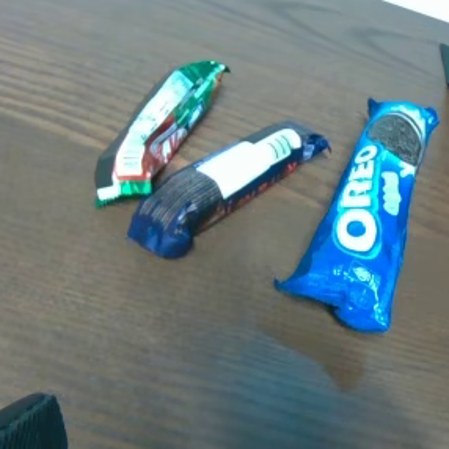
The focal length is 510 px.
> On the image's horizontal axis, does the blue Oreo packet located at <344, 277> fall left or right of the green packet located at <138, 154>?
right
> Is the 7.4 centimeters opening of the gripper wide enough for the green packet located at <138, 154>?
yes
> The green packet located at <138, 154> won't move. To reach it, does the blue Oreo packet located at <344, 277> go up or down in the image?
up
